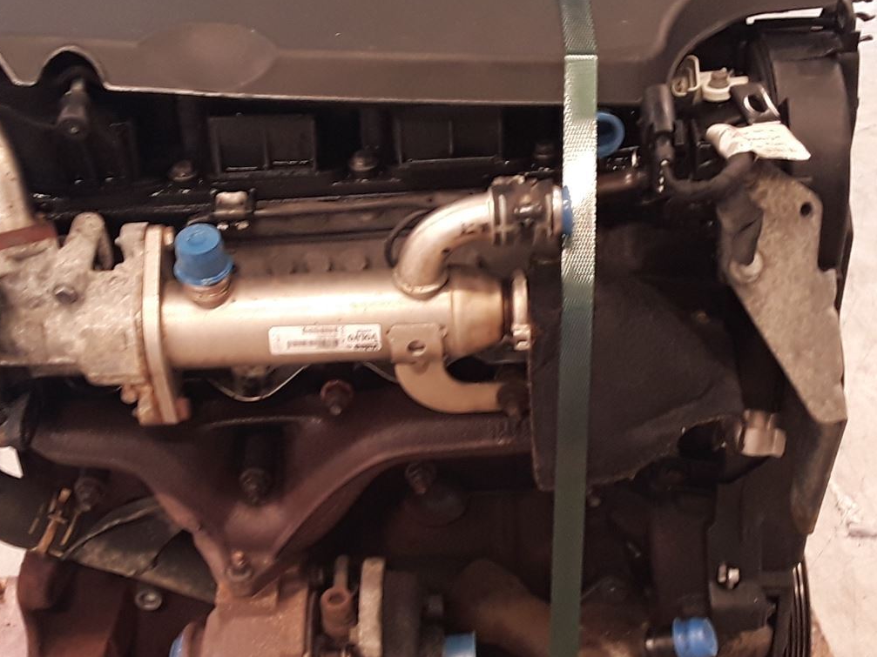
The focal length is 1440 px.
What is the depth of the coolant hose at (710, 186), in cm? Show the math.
Edge pixels: (660, 172), (754, 166)
Physical span ~ 5.1 cm
Span in the image = sqrt((754 - 660)**2 + (172 - 166)**2) = 94 px
Depth = focal length * physical span / span in the image = 1440 * 5.1 / 94 = 78.1 cm
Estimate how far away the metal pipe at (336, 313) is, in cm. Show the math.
Edge pixels: (162, 324), (509, 313)
Physical span ~ 18.7 cm
Span in the image = sqrt((509 - 162)**2 + (324 - 313)**2) = 347 px
Depth = focal length * physical span / span in the image = 1440 * 18.7 / 347 = 77.6 cm
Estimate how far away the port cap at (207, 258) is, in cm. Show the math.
Edge pixels: (203, 223), (203, 286)
Physical span ~ 3.3 cm
Span in the image = 286 - 223 = 63 px
Depth = focal length * physical span / span in the image = 1440 * 3.3 / 63 = 75.4 cm
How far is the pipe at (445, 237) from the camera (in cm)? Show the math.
Edge pixels: (490, 193), (397, 287)
Physical span ~ 6.7 cm
Span in the image = sqrt((490 - 397)**2 + (287 - 193)**2) = 132 px
Depth = focal length * physical span / span in the image = 1440 * 6.7 / 132 = 73.1 cm
